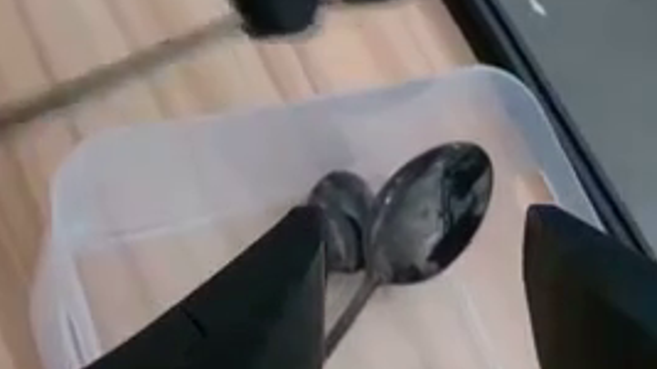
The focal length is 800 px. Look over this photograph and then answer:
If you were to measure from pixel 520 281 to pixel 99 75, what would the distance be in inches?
8.61

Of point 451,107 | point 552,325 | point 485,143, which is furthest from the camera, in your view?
point 485,143

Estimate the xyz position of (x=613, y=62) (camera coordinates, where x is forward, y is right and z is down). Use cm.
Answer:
(193.3, 71.4, -30.3)

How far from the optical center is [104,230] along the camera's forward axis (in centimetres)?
30.5

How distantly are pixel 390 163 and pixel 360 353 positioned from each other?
0.09 metres

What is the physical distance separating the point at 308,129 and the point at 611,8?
6.301ft

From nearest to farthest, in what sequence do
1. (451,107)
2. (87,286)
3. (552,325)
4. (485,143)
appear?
(552,325) → (87,286) → (451,107) → (485,143)

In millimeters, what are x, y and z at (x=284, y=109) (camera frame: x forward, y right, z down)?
(276, -15, -26)

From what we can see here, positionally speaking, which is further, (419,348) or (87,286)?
(419,348)

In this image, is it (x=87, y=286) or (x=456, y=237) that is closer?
(x=87, y=286)

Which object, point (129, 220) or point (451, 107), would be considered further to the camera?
point (451, 107)

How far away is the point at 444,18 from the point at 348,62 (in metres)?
0.08

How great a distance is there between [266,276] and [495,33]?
0.38 metres

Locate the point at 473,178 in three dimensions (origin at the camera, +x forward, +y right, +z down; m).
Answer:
(0.338, 0.062, -0.003)

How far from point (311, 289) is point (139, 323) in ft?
0.75

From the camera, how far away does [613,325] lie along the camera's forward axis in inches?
3.14

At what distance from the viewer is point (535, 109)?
0.33m

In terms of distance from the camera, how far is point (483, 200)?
343 millimetres

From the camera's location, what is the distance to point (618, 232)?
0.41m

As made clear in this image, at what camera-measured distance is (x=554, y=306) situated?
0.10 metres

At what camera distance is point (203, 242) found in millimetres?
321

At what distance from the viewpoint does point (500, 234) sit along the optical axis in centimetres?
39.8

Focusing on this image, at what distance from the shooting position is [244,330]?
0.230 ft
